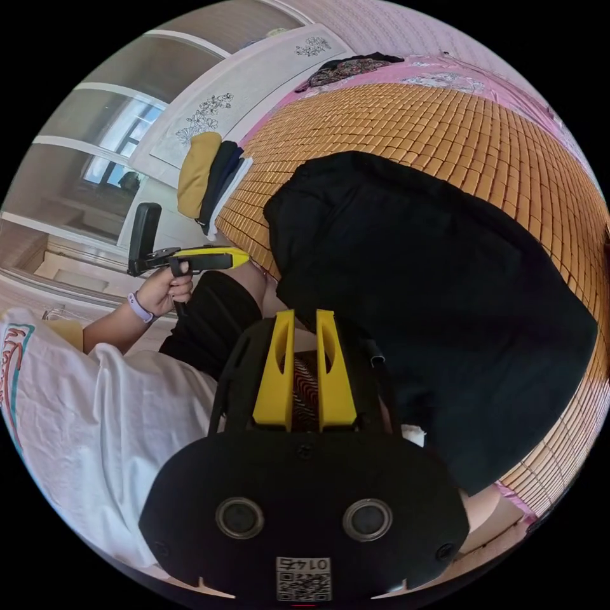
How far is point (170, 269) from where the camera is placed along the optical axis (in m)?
0.19

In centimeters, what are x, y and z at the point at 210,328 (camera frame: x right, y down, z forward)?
(-17.5, 3.0, 30.0)

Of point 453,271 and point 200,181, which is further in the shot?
point 200,181

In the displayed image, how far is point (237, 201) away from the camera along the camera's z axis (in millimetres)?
485

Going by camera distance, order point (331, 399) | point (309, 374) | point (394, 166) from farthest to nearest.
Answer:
point (309, 374), point (394, 166), point (331, 399)

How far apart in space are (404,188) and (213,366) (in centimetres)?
40.0

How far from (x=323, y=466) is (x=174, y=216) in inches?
52.36

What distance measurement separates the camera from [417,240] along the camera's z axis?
0.584 ft

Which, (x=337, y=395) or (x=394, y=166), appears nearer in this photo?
(x=337, y=395)

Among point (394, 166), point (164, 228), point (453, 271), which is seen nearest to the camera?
point (453, 271)

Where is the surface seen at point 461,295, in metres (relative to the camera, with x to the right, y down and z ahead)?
(0.162, -0.017, 0.142)

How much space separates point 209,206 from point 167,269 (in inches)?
17.80

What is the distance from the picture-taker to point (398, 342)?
0.17 meters

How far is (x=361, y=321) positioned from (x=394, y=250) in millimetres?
96

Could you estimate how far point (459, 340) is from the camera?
137 mm

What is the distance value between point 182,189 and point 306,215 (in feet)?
1.86

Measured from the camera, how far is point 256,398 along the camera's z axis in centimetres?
6.5

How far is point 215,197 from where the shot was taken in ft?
1.61

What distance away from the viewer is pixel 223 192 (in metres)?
0.50

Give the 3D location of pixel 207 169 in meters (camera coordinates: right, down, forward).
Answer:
(-0.310, -0.448, 0.408)

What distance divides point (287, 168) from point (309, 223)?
26.5cm

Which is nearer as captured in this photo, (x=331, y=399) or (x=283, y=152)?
(x=331, y=399)

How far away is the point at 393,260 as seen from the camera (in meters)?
0.19
